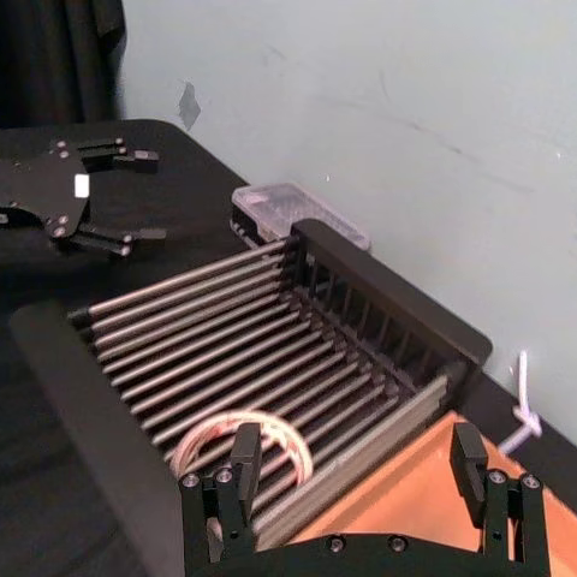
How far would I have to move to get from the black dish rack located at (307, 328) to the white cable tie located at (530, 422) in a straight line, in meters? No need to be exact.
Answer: The white cable tie located at (530, 422) lies at a distance from the black dish rack located at (307, 328) of about 0.21 m.
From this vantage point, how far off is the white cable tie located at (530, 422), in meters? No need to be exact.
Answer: The range from the camera to the white cable tie located at (530, 422) is 0.40 m.
